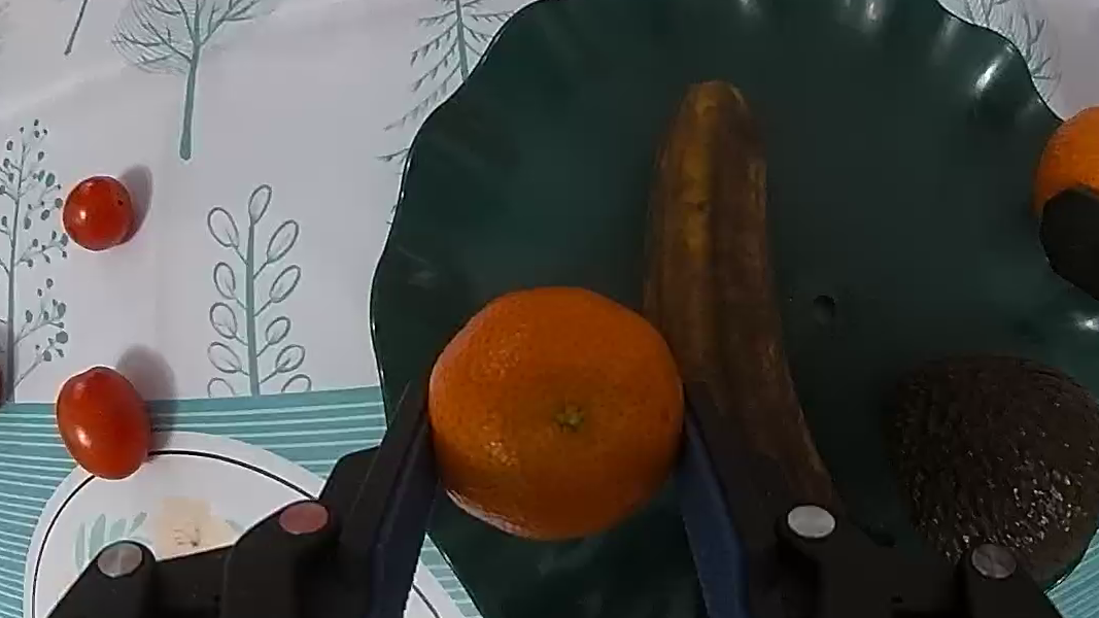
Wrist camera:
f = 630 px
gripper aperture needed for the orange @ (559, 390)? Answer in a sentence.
The breadth of the orange @ (559, 390) is about 42 mm.
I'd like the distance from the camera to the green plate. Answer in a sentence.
The green plate has a depth from the camera of 183 mm.
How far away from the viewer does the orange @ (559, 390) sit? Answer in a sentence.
Seen from the camera, the orange @ (559, 390) lies at a depth of 96 mm.
